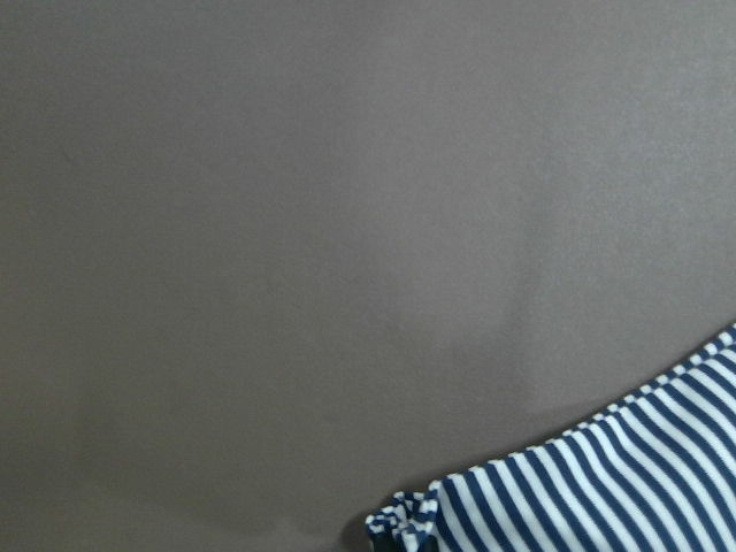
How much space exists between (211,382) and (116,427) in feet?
0.10

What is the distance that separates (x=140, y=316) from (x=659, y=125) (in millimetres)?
174

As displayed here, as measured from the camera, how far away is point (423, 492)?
6.35 inches

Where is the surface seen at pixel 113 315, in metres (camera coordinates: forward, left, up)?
(0.158, 0.076, -0.011)

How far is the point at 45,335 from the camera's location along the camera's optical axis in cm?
15.7

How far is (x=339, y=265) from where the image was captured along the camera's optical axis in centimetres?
16.4

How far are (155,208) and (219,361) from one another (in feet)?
0.16

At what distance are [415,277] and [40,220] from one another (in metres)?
0.11

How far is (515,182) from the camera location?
0.17m

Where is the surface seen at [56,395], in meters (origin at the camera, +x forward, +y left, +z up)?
(0.156, 0.091, -0.034)

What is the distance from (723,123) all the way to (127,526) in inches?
8.85

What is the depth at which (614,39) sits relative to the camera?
6.87 inches

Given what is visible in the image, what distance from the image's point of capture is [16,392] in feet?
0.51

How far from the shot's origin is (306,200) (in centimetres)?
16.4

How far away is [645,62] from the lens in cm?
17.5

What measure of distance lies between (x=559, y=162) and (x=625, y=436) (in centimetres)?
8.7

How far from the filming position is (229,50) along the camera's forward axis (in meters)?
0.17

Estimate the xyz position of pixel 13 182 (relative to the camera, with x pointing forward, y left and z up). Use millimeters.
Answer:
(159, 106, 29)
